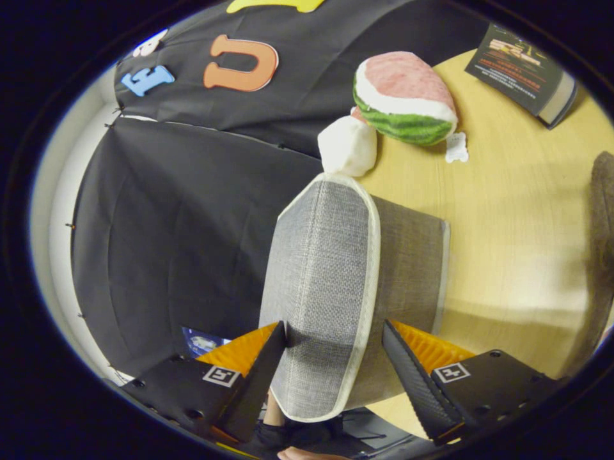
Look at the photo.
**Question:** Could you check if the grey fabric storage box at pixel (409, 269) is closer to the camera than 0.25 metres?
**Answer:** Yes

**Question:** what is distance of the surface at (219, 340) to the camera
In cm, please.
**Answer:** The depth of the surface at (219, 340) is 79.3 centimetres.

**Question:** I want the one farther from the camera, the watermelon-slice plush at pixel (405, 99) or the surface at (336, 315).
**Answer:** Measured from the camera, the farther of the watermelon-slice plush at pixel (405, 99) and the surface at (336, 315) is the watermelon-slice plush at pixel (405, 99).

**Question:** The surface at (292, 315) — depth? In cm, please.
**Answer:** The surface at (292, 315) lies at roughly 13.4 centimetres from the camera.

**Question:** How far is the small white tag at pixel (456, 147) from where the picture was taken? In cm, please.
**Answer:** In this image, the depth of the small white tag at pixel (456, 147) is roughly 21.9 centimetres.

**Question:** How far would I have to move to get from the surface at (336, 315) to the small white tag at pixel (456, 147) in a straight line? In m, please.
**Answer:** The Euclidean distance from the surface at (336, 315) to the small white tag at pixel (456, 147) measures 0.301 metres.

